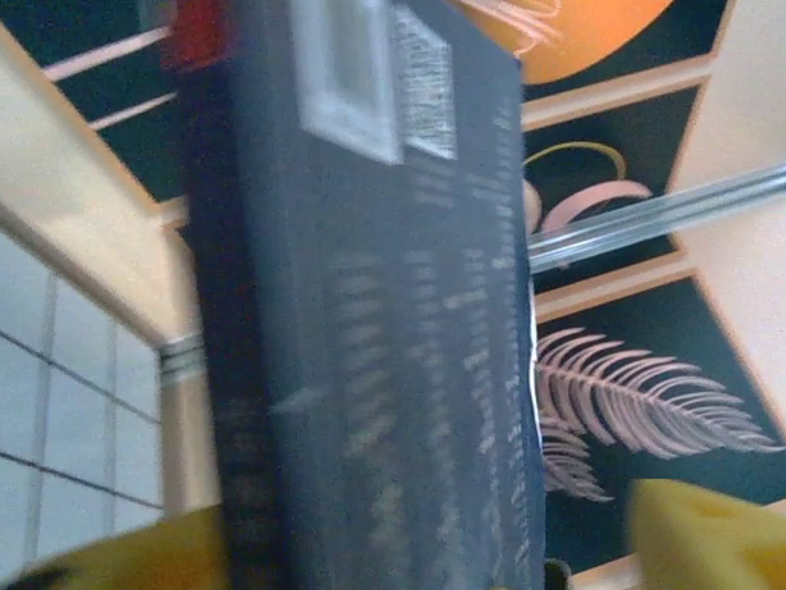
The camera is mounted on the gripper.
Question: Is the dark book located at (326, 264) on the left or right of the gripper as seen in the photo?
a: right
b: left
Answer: b

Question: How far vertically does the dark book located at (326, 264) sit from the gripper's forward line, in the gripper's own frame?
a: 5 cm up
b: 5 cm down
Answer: a

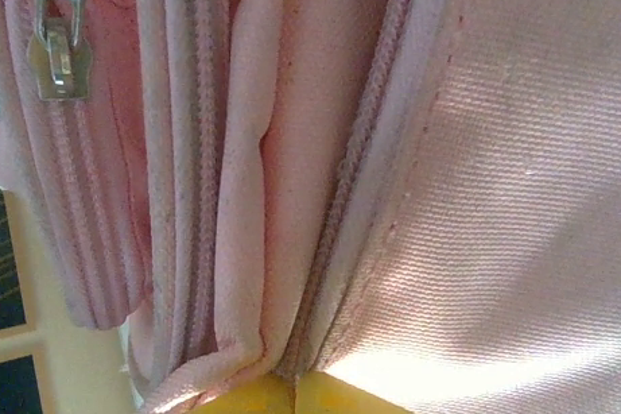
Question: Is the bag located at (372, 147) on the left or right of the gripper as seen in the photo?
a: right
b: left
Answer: a

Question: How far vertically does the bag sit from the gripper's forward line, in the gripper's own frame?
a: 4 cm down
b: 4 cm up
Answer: b

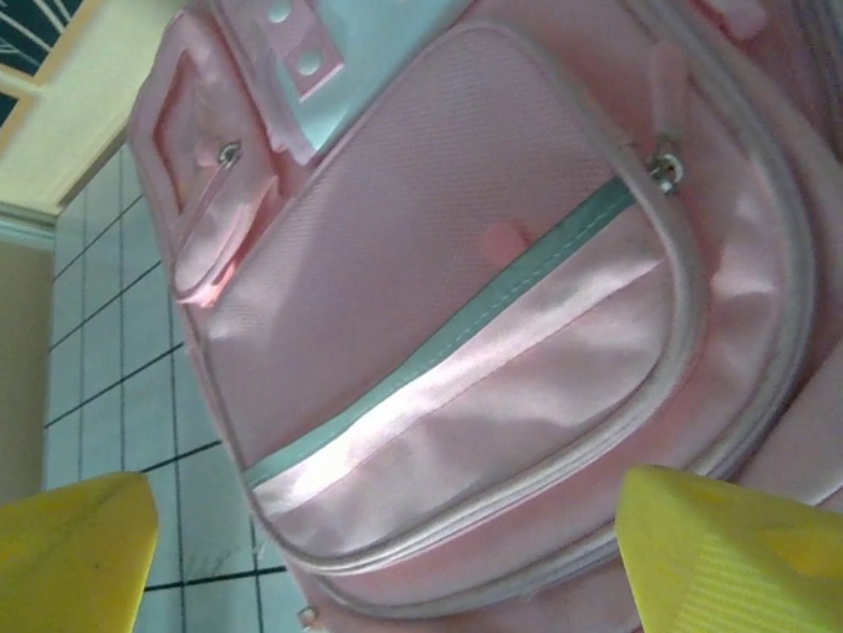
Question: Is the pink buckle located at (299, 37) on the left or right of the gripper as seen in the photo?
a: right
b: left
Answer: b

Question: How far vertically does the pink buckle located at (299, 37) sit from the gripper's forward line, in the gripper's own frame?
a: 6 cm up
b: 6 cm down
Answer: a

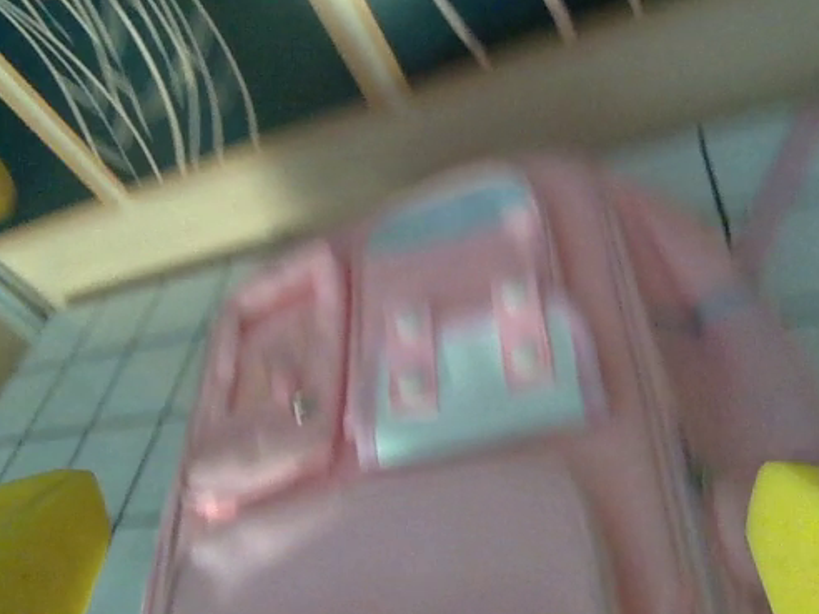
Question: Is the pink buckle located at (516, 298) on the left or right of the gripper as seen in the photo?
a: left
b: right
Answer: b

